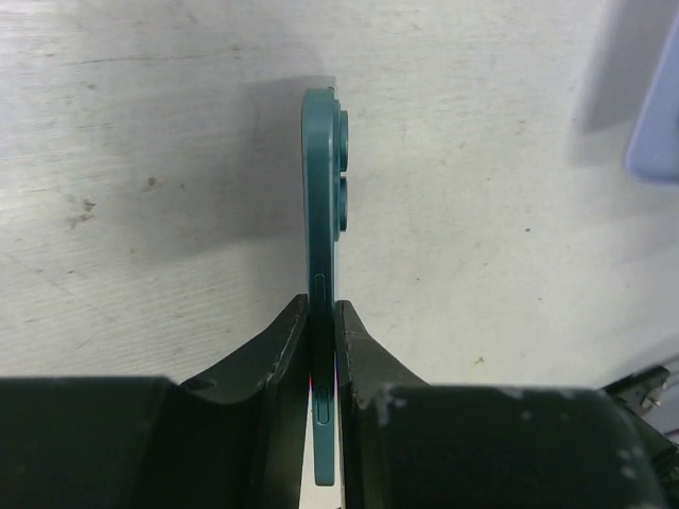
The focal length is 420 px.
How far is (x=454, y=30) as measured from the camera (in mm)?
177

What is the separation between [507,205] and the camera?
23.9cm

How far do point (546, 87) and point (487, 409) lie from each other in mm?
225

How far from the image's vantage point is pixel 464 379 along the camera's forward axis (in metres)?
0.305

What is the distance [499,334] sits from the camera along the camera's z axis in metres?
0.296

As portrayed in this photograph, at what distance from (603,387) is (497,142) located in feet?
1.084

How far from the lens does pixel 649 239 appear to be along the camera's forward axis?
1.045 ft

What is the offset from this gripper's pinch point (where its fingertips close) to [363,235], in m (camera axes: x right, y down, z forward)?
(0.018, -0.029, 0.059)

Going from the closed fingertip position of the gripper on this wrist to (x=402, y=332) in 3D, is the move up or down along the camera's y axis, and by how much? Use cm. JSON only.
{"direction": "down", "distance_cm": 2.7}

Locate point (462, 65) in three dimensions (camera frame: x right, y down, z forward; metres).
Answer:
(0.056, -0.087, 0.186)

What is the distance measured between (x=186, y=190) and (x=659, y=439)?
45.9 cm

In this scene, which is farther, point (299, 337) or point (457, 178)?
point (457, 178)

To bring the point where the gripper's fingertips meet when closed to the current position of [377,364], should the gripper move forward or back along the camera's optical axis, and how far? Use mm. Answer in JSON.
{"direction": "back", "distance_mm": 63}

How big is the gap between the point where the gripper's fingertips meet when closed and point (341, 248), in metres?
0.062

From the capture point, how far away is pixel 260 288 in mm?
198

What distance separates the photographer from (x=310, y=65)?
0.526 feet

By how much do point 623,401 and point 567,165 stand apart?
309mm

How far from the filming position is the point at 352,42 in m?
0.163

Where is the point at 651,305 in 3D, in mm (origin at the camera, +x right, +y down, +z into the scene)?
(285, 42, 374)

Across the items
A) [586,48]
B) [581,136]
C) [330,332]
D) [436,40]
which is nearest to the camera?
[330,332]

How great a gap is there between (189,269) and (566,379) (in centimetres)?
34.7

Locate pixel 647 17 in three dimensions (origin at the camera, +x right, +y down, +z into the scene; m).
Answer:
(0.162, -0.127, 0.216)

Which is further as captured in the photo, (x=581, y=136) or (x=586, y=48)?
(x=581, y=136)

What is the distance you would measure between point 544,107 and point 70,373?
0.261 metres

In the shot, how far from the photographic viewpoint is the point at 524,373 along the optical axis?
336mm

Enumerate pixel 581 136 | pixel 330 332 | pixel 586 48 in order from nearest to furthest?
pixel 330 332
pixel 586 48
pixel 581 136

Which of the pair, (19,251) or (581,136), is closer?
(19,251)
